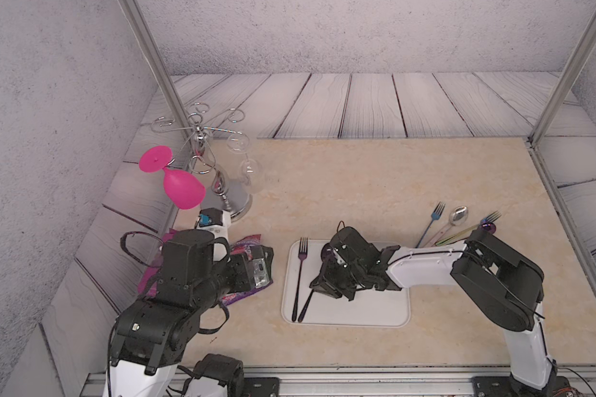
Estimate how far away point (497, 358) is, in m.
0.799
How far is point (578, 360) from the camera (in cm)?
80.0
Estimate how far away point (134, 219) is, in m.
0.930
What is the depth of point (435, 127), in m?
1.239
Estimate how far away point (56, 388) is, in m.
0.690
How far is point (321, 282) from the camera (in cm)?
81.1
